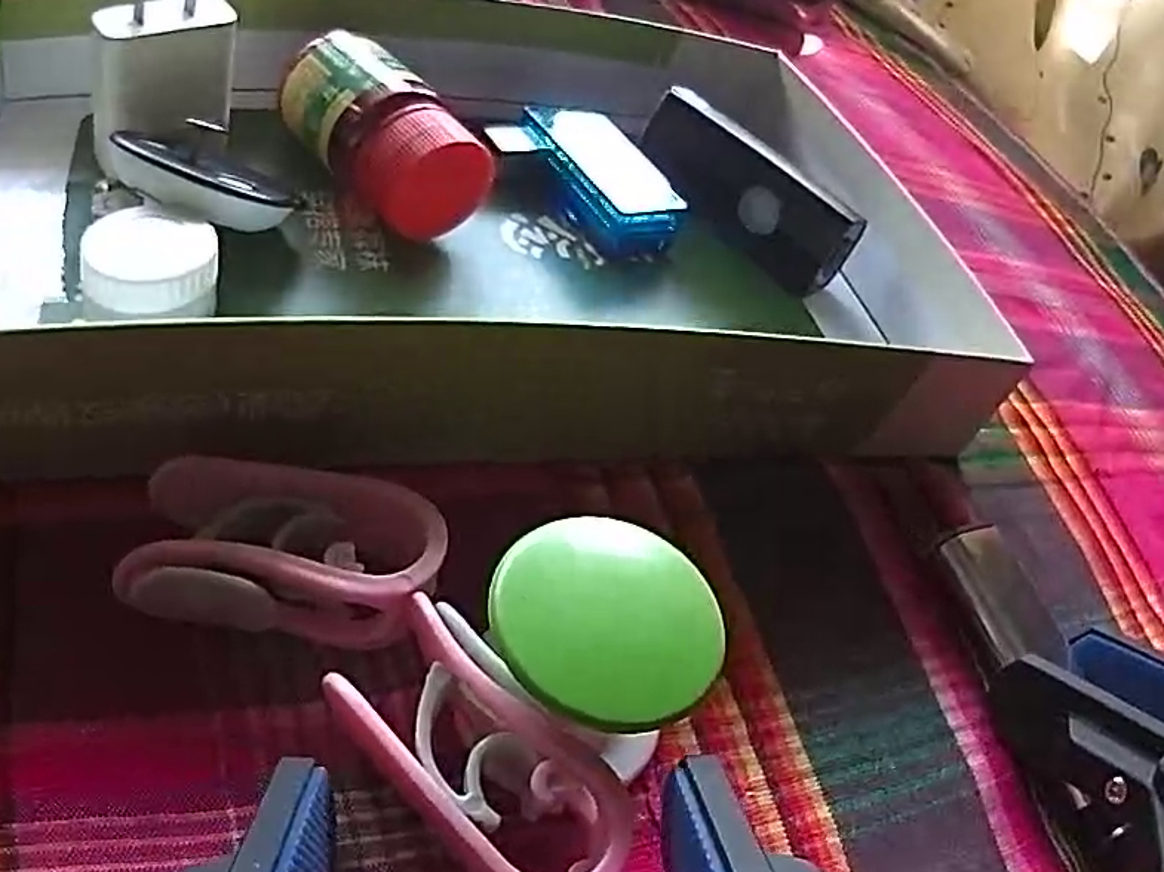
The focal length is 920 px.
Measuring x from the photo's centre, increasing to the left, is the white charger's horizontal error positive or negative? positive
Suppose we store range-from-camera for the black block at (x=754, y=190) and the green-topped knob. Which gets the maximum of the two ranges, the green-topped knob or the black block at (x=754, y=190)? the black block
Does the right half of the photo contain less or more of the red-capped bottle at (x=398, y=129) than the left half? less
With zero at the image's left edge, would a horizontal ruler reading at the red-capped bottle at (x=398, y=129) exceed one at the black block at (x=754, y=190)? no
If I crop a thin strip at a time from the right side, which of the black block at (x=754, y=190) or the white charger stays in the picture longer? the white charger
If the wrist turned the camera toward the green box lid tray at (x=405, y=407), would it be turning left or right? left
